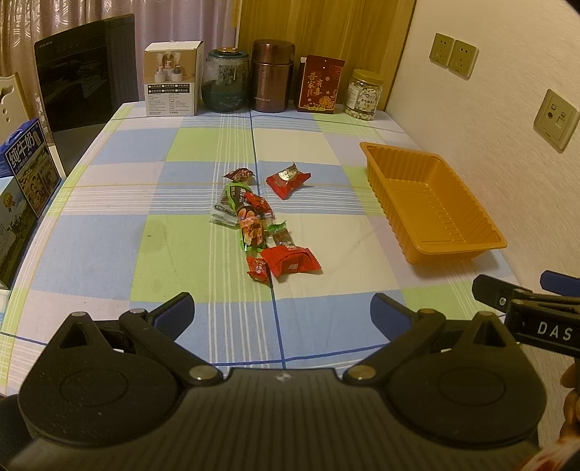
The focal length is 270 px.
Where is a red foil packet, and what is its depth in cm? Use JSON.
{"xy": [286, 180], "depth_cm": 44.0}
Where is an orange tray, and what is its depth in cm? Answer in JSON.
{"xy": [435, 218], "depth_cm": 46.4}
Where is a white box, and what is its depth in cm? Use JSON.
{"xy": [172, 66], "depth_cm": 51.7}
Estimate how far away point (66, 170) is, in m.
0.832
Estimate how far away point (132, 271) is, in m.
0.311
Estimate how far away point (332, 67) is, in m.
0.616
